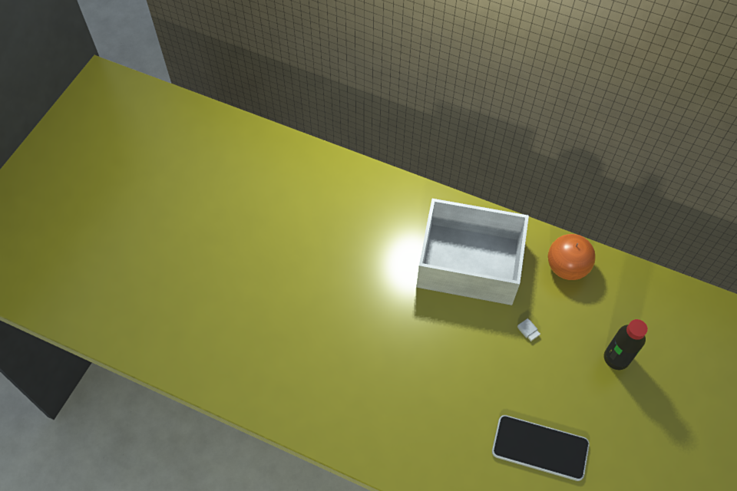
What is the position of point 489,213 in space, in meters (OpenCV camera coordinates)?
(0.218, -0.057, 1.490)

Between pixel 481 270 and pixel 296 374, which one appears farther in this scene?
pixel 481 270

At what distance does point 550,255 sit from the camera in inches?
58.16

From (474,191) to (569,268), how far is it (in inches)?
22.11

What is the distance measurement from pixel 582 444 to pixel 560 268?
307 millimetres

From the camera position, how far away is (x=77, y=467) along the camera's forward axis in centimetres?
214.4

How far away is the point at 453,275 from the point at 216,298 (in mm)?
425

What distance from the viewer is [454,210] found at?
4.938 feet

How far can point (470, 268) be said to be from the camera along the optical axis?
1.52 meters

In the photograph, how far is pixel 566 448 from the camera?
134.6 centimetres

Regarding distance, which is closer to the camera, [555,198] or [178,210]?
[178,210]

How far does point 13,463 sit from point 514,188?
4.793ft

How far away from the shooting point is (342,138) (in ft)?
6.68

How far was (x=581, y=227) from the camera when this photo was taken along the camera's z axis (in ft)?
6.29

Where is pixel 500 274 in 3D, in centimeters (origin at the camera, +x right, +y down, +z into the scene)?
(24.2, 5.3, 151.1)

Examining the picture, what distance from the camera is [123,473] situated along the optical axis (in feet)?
7.01

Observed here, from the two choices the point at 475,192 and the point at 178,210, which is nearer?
the point at 178,210

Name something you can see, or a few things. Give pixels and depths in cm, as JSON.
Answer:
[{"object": "phone", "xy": [540, 447], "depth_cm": 134.7}, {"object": "bottle", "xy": [626, 344], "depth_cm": 134.5}]
